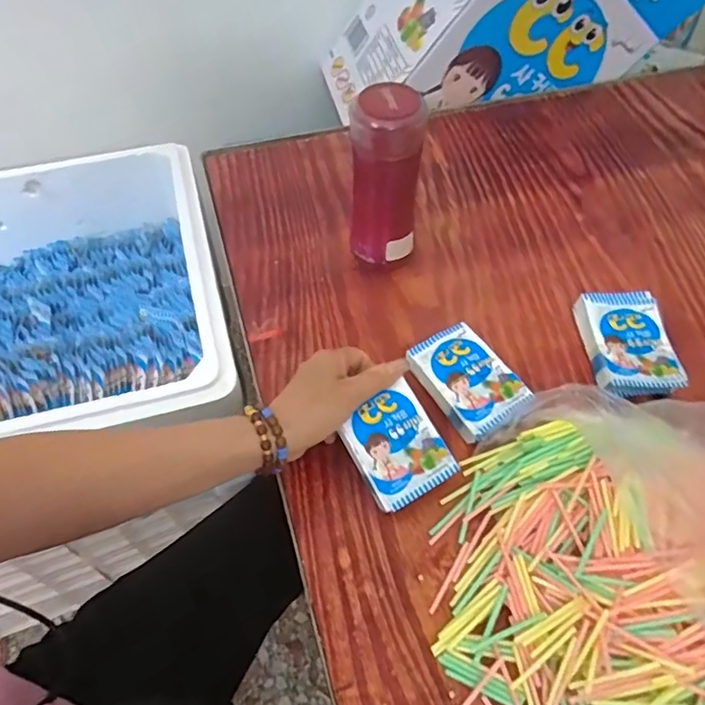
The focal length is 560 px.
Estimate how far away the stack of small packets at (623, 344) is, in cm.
54.6
